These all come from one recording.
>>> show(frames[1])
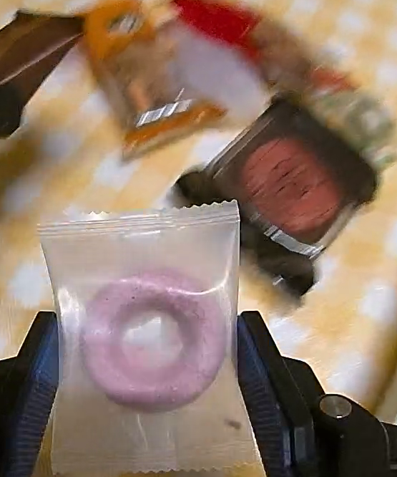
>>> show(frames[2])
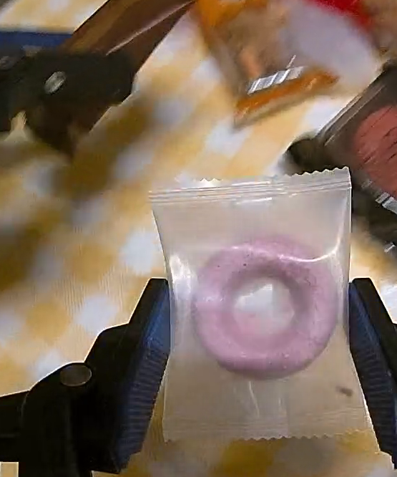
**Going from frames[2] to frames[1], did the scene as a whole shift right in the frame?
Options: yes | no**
no

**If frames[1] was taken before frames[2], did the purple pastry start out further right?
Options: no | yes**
no

